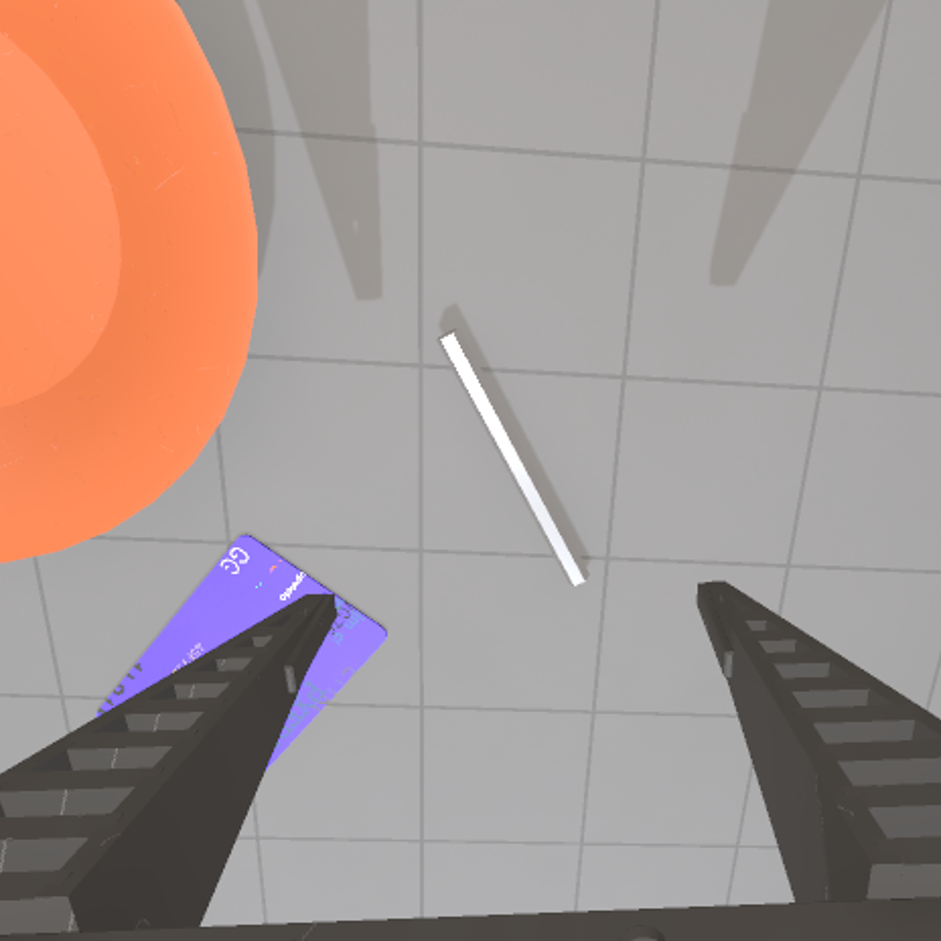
How big is the gap between the gripper tips and point (613, 88)? Measure in cm. About 12.7 cm
How far from the tips of my gripper is point (795, 108)? Measure in cm. About 14.0 cm
